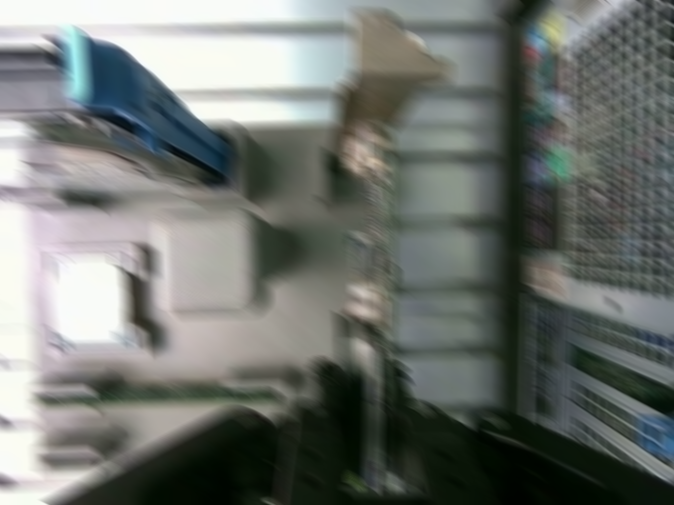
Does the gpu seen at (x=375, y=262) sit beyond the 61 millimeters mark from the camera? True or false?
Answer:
True.
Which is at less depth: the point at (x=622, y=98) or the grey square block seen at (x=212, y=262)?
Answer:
The grey square block seen at (x=212, y=262).
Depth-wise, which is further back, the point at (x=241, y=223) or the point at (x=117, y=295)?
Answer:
The point at (x=117, y=295).
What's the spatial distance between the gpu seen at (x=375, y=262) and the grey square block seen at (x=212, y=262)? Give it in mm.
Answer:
~57 millimeters.
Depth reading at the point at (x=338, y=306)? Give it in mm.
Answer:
~256 millimeters.
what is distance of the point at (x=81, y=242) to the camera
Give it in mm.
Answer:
~249 millimeters.
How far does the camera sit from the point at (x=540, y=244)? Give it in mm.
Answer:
~229 millimeters.
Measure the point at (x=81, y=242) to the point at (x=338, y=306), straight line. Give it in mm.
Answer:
~161 millimeters.
